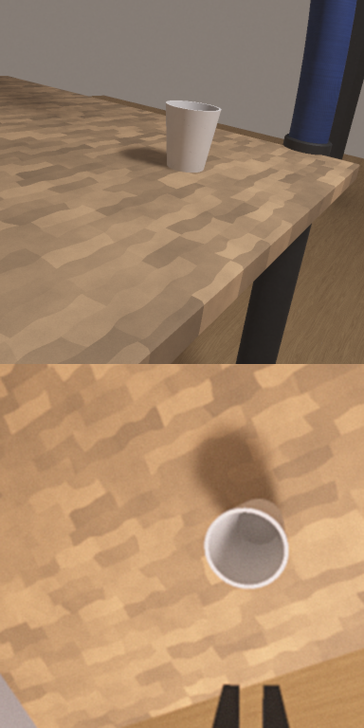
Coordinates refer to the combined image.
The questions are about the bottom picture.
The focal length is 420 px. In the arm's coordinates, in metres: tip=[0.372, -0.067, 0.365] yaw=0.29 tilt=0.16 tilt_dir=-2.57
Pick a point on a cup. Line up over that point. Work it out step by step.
Cup: at (248, 545)
Going straight down, the gripper lands at: (296, 504)
Error right in the picture ~ -0.049 m
Error up in the picture ~ -0.045 m
Picture right, in the arm's axes = (cos(yaw), sin(yaw)) = (cos(0.29), sin(0.29)) = (0.958, 0.286)
Picture up, in the arm's axes = (-sin(yaw), cos(yaw)) = (-0.286, 0.958)
Move = error right * picture right + error up * picture up = -0.049 * (0.958, 0.286) + (-0.045) * (-0.286, 0.958) = (-0.034, -0.057) m
Target = tip + move = (0.372, -0.067) + (-0.034, -0.057) = (0.338, -0.124) m
Distance to move = sqrt((-0.034)**2 + (-0.057)**2) = 0.066 m
Lined up before moving (within 0.02 m)? 0.066 >= 0.02, so no
